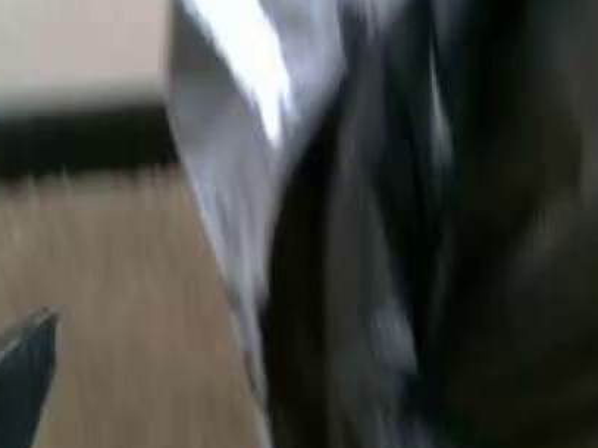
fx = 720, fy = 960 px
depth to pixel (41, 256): 43 cm
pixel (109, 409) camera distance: 39 cm
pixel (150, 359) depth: 41 cm
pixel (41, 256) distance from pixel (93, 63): 9 cm
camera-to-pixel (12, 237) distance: 43 cm
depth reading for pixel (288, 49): 15 cm
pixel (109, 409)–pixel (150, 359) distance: 3 cm
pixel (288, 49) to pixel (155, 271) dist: 31 cm
